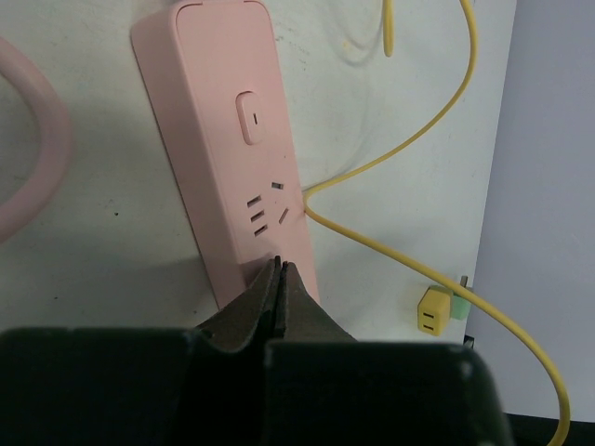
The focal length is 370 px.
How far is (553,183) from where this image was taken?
636mm

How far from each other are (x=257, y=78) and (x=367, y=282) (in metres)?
0.208

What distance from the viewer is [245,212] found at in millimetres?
133

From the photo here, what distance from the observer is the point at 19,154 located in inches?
3.88

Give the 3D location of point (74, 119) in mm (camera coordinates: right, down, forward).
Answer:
(-67, -32, 109)

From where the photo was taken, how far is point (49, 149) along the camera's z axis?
0.101m

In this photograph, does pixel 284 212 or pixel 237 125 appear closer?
pixel 237 125

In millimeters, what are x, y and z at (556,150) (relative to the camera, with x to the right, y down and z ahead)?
(454, -130, 628)

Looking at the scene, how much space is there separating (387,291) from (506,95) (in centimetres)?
54.3

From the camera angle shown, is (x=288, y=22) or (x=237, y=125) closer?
(x=237, y=125)

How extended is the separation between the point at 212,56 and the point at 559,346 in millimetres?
795

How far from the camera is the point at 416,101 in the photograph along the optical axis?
314 mm

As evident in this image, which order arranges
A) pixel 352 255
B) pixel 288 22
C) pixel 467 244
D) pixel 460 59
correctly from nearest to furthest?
pixel 288 22
pixel 352 255
pixel 460 59
pixel 467 244

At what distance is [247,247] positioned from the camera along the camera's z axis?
0.138 m

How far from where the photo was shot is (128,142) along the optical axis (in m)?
0.123

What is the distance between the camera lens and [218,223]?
0.132 meters

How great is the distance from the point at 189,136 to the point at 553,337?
781 millimetres
